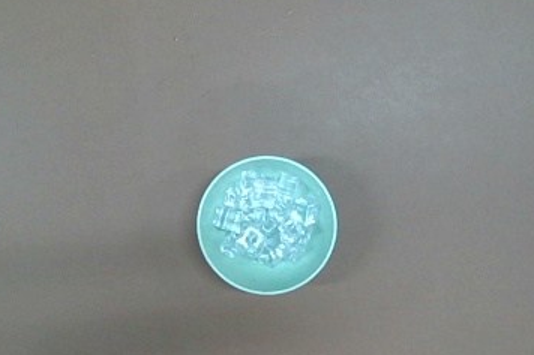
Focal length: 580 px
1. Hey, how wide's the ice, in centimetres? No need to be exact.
11 centimetres
